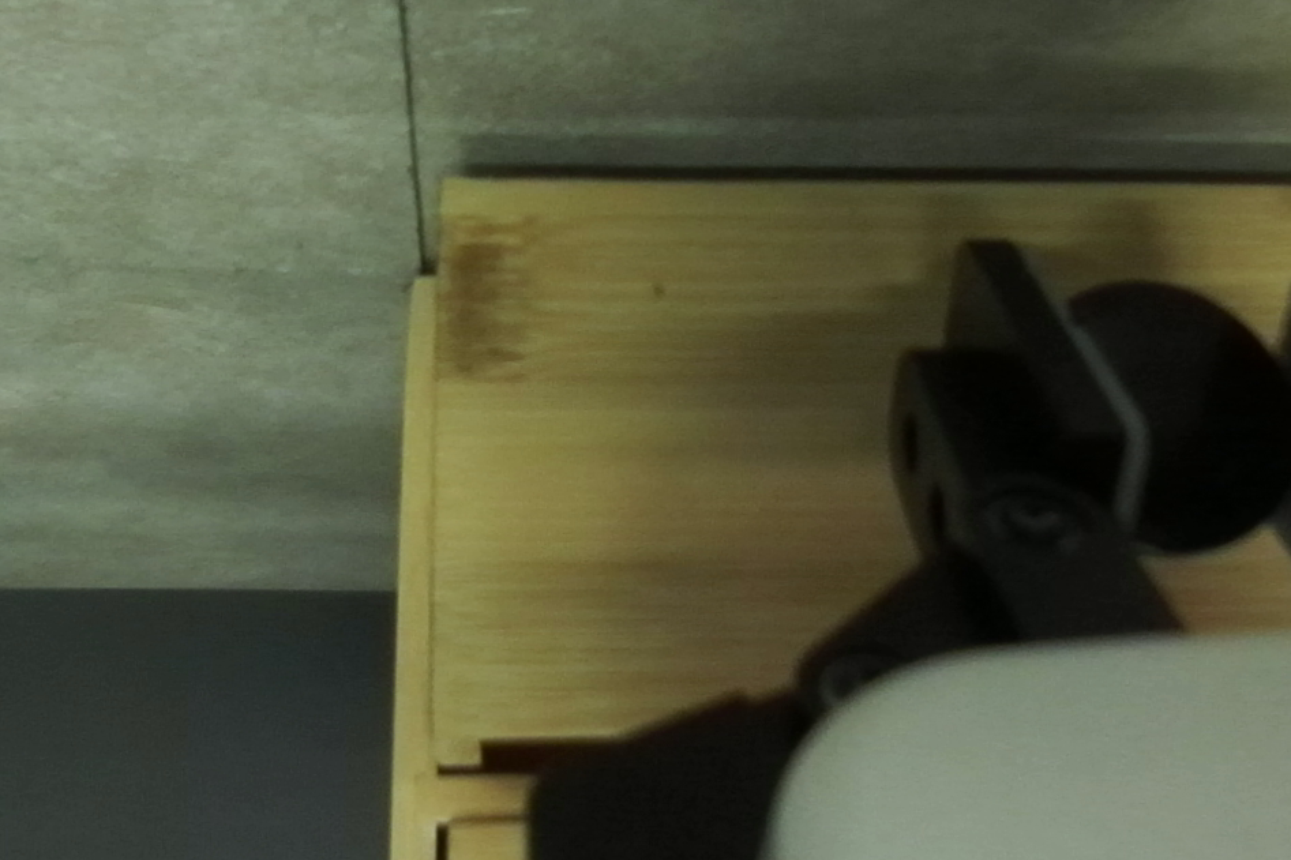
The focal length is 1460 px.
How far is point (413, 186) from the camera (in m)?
0.209
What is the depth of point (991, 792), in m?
0.074
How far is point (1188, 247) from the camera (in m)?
0.188
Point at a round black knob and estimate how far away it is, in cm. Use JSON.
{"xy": [1192, 428], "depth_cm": 15.5}
